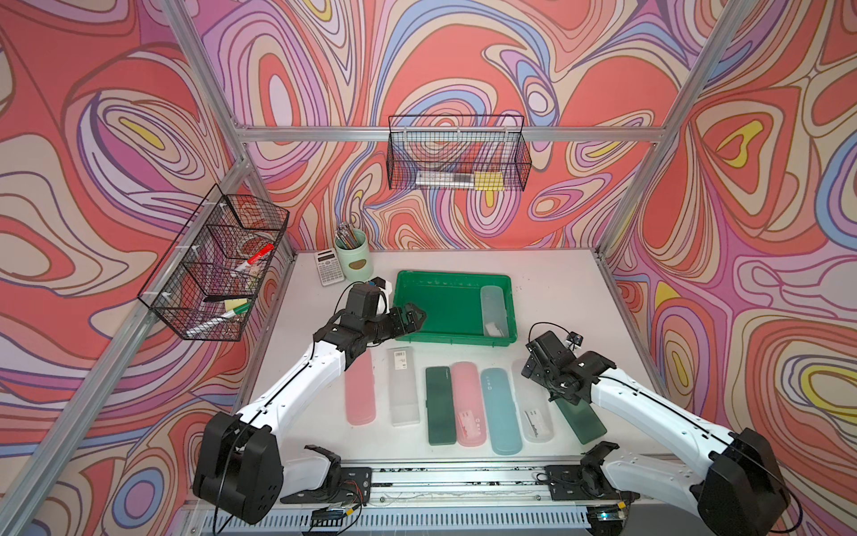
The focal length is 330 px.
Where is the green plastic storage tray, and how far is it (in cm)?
(451, 301), 110.2 cm
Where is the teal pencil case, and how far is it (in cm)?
(503, 428), 82.2 cm
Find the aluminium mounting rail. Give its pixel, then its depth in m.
(505, 483), 0.773 m
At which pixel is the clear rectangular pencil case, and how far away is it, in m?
(402, 373), 0.912 m
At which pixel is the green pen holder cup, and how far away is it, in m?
(351, 245), 1.067 m
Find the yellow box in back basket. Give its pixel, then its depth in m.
(495, 179), 0.929 m
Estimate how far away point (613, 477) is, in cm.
62.1
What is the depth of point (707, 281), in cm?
78.7
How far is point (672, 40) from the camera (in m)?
0.767
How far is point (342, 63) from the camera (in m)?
0.809
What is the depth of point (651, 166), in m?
0.973
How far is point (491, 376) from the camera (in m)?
0.912
